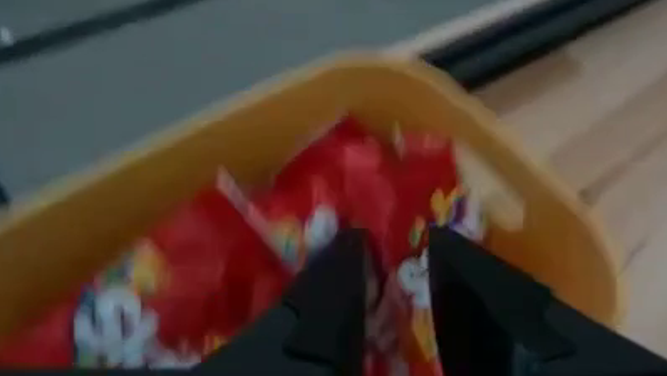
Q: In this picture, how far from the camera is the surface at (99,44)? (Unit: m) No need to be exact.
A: About 1.32 m from the camera.
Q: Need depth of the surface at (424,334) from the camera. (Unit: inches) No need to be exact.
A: The camera is 5 in from the surface at (424,334).
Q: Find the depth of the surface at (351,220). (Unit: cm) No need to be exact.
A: The camera is 14 cm from the surface at (351,220).
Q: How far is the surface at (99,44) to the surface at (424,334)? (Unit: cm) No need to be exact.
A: They're about 138 cm apart.
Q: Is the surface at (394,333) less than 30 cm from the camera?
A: Yes.
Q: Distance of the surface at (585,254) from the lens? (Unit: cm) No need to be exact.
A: The camera is 14 cm from the surface at (585,254).
